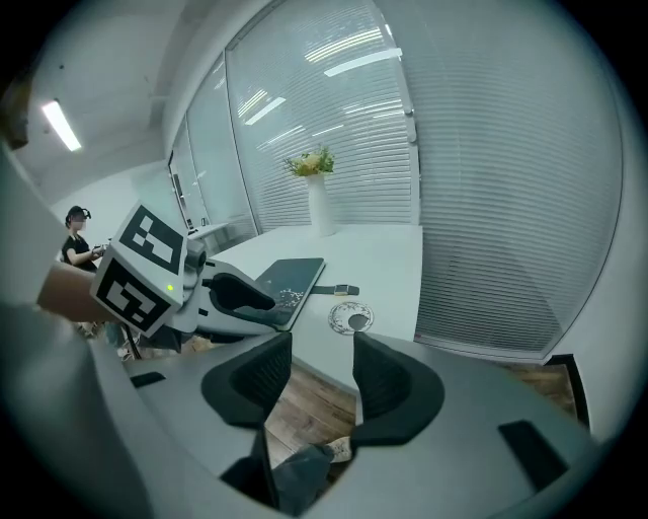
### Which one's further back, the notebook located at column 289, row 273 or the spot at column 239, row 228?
The spot at column 239, row 228

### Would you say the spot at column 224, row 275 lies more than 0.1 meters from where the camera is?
Yes

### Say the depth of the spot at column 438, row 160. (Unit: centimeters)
40.7 centimeters

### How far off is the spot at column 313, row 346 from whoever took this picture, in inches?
7.1 inches

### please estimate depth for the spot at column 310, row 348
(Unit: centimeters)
17.7 centimeters

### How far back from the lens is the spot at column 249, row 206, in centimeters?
103.3 centimeters

